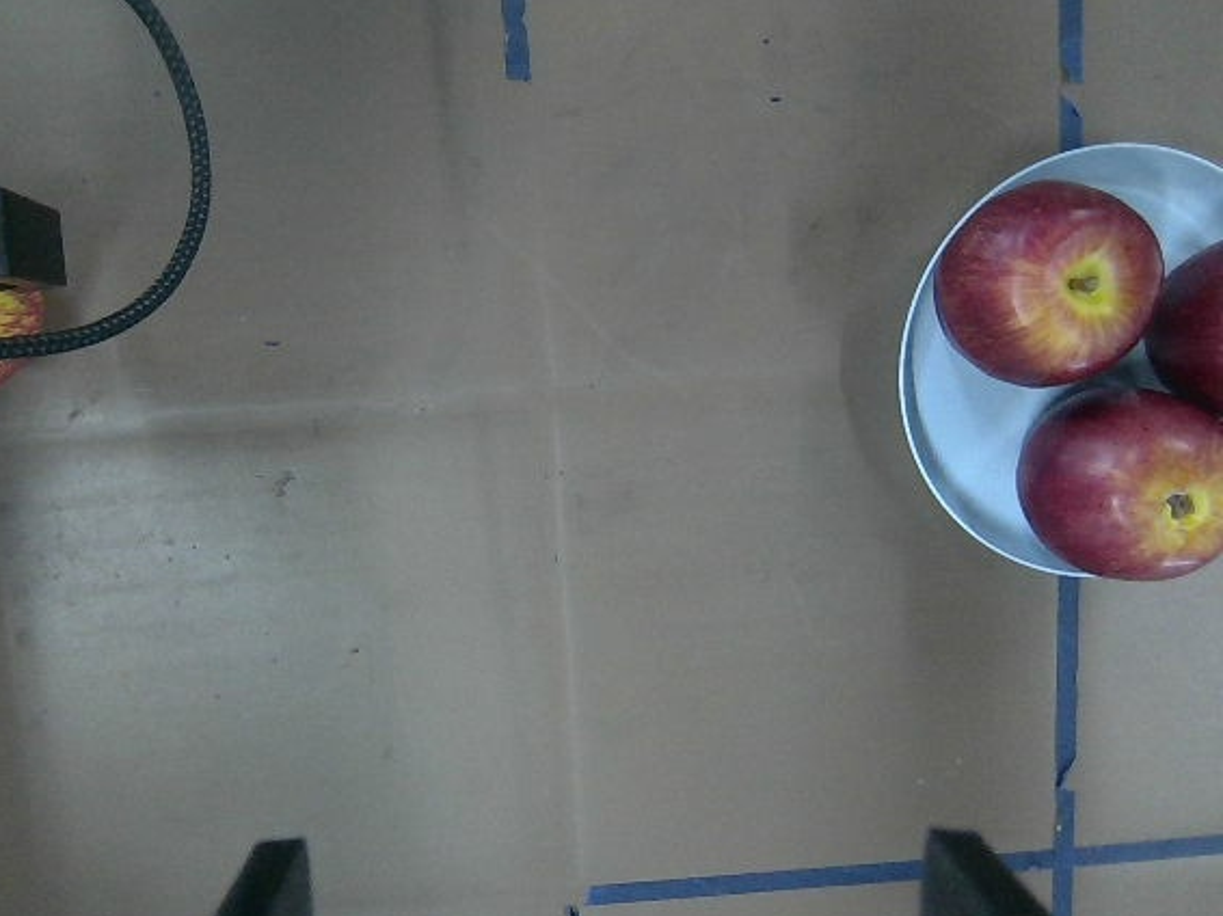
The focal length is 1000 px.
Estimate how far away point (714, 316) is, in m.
0.44
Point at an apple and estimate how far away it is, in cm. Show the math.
Location: (1046, 279)
Endpoints: (976, 209), (1123, 356)
Apparent span = sqrt((1123 - 976)^2 + (356 - 209)^2) = 208 px
Actual span ≈ 7.8 cm
Depth = focal length * actual span / apparent span = 1000 * 7.8 / 208 = 37.5 cm
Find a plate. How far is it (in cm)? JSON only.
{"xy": [966, 420], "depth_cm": 44.1}
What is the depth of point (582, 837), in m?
0.47
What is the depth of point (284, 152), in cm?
42.3
